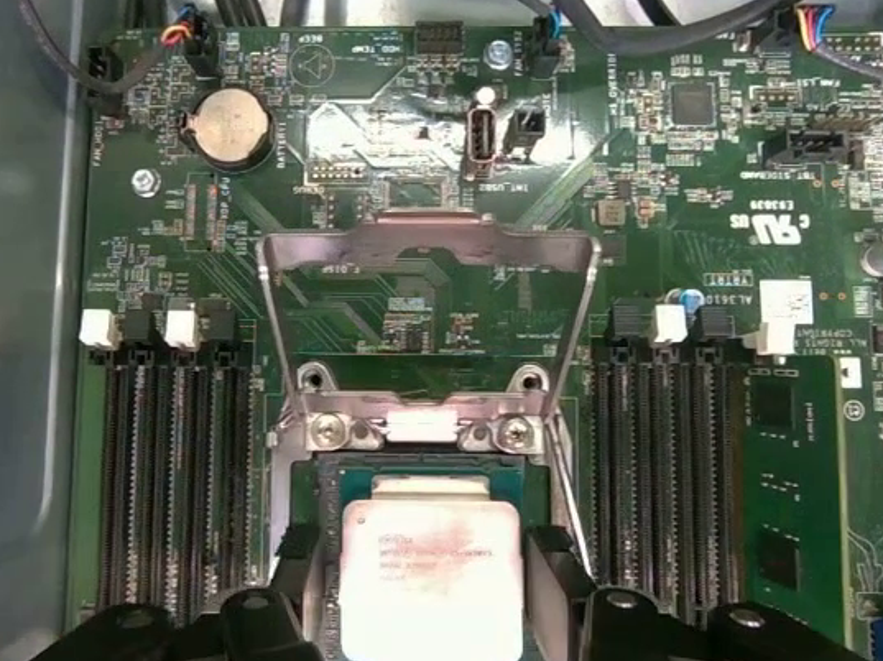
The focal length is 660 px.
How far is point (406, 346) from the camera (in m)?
0.17
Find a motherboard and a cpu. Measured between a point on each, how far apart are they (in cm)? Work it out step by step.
Motherboard: pixel (688, 191), depth ≈ 17.1 cm
Cpu: pixel (425, 587), depth ≈ 15.1 cm
Offset across the image ≈ 11.9 cm
Depth offset = 17.1 - 15.1 = 2.0 cm
Distance = sqrt(offset across the image^2 + depth offset^2) = sqrt(11.9^2 + 2.0^2) = 12.1 cm
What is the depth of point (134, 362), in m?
0.16
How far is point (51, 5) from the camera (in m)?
0.16
